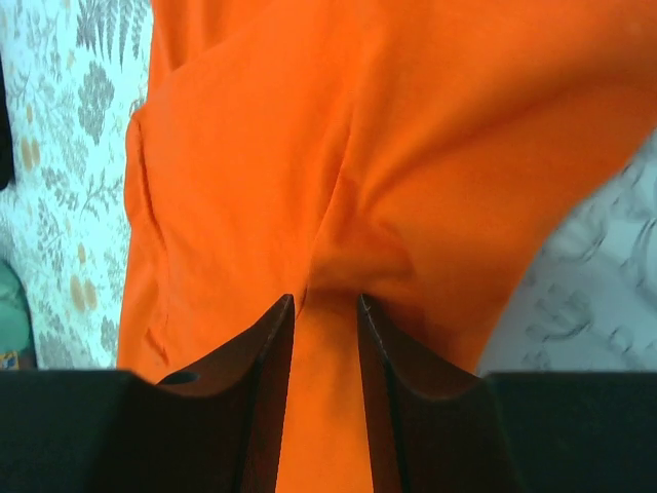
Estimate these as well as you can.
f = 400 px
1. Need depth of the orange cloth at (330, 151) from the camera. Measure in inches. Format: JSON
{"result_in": 5.9}
